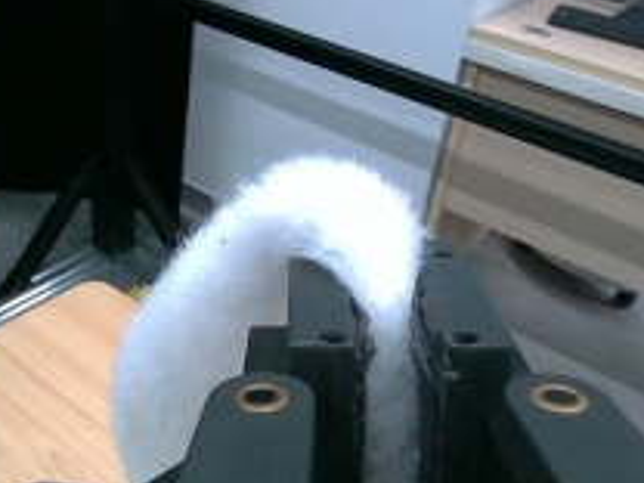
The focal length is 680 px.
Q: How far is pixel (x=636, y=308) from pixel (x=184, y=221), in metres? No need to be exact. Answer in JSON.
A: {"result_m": 1.3}
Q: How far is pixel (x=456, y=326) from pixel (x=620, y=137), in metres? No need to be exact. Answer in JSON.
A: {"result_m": 1.3}
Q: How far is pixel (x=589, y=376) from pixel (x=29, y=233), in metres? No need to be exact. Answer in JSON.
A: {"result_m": 1.5}
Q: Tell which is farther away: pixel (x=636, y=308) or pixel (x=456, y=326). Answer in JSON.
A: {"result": "pixel (x=636, y=308)"}
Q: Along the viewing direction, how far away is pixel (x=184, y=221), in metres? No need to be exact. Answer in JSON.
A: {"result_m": 1.9}
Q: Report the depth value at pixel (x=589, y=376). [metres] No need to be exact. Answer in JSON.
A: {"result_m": 1.6}
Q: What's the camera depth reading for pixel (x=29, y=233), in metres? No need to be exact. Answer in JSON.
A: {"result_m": 1.8}
